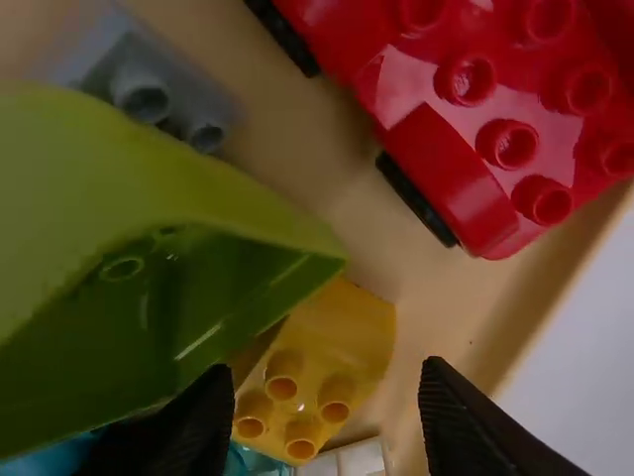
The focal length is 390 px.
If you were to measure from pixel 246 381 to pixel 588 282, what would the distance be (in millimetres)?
109

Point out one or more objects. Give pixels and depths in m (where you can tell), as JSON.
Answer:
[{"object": "white block", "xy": [351, 460], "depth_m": 0.141}, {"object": "yellow curved block", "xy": [347, 327], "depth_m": 0.100}, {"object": "grey block", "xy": [169, 95]}]

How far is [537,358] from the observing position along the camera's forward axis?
0.439ft

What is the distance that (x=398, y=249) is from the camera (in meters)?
0.11

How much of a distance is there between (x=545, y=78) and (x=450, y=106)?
0.058 ft

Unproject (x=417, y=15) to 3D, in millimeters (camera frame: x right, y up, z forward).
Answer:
(16, 39, 66)

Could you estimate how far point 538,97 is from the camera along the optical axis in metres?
0.07

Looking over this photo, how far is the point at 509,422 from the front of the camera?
63 millimetres

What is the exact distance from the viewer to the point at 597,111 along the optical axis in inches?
2.82

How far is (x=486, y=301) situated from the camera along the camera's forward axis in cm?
12.0

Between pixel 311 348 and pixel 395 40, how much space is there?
0.231ft

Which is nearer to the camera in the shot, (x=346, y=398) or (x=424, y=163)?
(x=424, y=163)

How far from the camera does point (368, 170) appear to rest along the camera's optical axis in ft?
0.33

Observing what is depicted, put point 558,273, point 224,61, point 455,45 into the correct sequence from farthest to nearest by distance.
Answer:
point 558,273 → point 224,61 → point 455,45

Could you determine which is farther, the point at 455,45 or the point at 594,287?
the point at 594,287

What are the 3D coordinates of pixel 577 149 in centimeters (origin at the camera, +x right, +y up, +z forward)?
(5.0, 1.8, 7.6)

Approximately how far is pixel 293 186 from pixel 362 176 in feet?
0.06

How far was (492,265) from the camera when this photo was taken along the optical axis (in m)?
0.12
